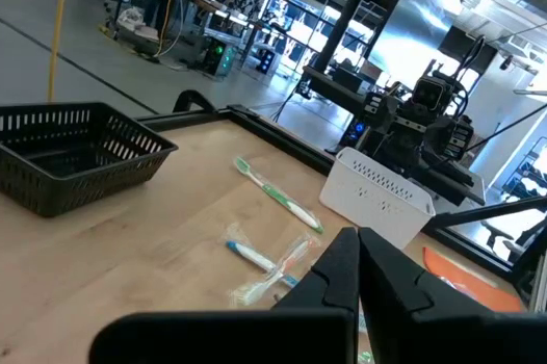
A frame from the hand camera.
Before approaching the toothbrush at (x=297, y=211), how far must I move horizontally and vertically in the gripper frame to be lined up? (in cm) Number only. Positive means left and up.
(5.0, -16.6)

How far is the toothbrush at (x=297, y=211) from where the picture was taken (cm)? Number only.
51.6

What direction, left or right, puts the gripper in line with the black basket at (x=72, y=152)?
left

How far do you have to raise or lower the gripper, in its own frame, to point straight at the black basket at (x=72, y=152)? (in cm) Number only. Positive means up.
-4.1

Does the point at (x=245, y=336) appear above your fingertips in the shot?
no

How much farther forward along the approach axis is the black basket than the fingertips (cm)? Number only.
25.9

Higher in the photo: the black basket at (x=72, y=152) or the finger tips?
the black basket at (x=72, y=152)

